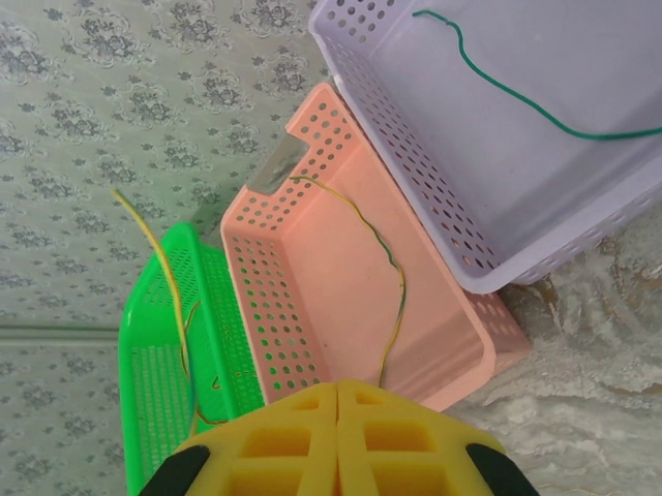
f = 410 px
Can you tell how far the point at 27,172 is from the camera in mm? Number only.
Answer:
505
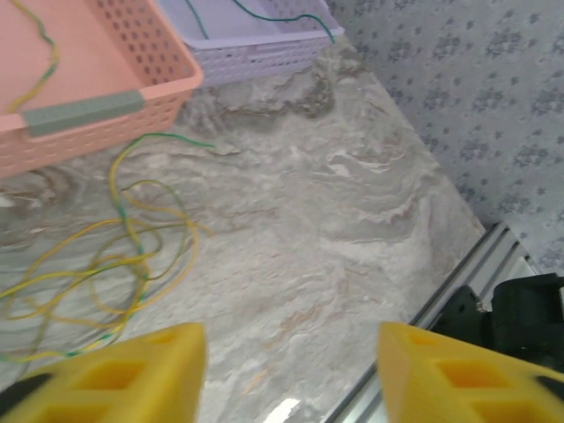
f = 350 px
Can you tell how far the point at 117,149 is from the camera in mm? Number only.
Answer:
323
